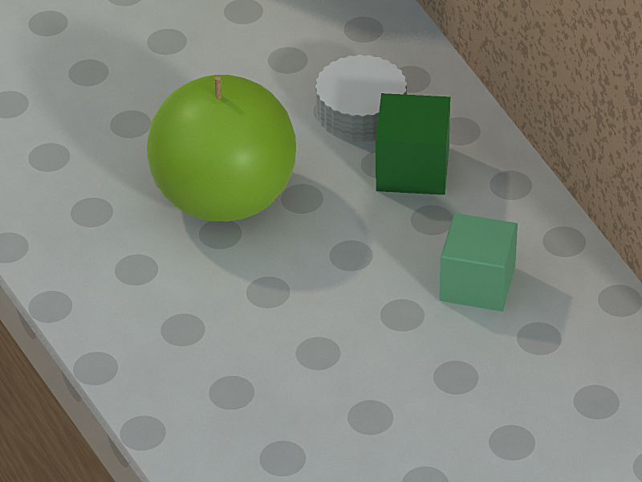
> quick q: the block at 477,262 under 2000 millimetres from the cam? Answer in JSON.
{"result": true}
> What's the depth of point 333,447 in this frame in mm? Answer in JSON.
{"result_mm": 1020}
> What distance separates the cube at 412,144 from the camera in mm? Answer in JSON.
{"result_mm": 1098}
> Distance of the block at 477,262 relative to the cube at 412,144 in mm? Answer in JSON.
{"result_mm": 71}
